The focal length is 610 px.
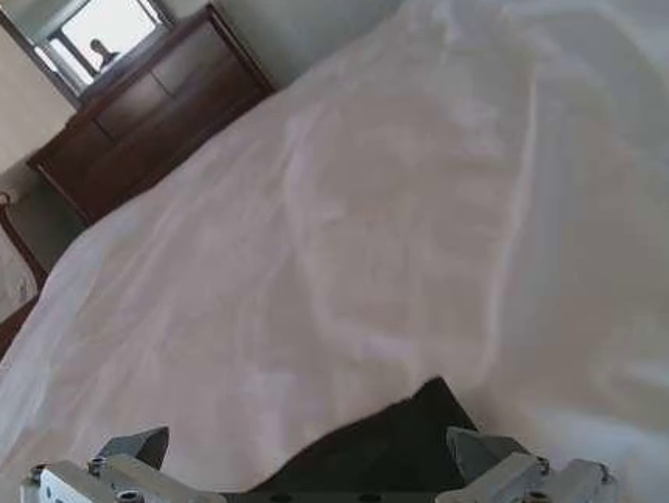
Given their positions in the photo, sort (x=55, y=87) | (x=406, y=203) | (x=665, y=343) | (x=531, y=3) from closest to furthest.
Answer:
(x=665, y=343) → (x=406, y=203) → (x=531, y=3) → (x=55, y=87)

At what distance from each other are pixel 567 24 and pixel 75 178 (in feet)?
9.026

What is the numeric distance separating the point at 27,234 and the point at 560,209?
9.466 feet

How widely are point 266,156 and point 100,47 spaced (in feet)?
8.598

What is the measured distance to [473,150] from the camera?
0.525 metres

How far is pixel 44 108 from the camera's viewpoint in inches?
127.39

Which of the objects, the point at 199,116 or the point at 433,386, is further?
the point at 199,116

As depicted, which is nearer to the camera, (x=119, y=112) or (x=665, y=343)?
(x=665, y=343)

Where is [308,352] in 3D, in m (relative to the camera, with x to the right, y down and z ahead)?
(-0.019, 0.075, 0.444)

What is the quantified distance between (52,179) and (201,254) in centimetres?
249.4

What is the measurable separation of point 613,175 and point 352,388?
20.8 centimetres

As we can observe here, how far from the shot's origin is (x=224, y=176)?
99.4cm

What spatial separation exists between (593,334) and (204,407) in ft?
0.953

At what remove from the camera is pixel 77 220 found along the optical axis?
3277mm

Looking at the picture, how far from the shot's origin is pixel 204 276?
691 mm

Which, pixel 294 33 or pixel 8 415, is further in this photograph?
pixel 294 33

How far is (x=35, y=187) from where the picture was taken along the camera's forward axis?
2.881 meters

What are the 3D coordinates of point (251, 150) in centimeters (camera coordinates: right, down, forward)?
(-14.4, -17.1, 105.5)

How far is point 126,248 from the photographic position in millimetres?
1033

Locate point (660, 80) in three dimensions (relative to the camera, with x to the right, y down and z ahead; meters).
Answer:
(0.220, -0.115, 0.443)

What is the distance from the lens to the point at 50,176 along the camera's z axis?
9.529 ft

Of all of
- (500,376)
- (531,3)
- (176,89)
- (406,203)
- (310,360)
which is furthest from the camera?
(176,89)

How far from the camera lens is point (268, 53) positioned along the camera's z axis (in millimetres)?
3274
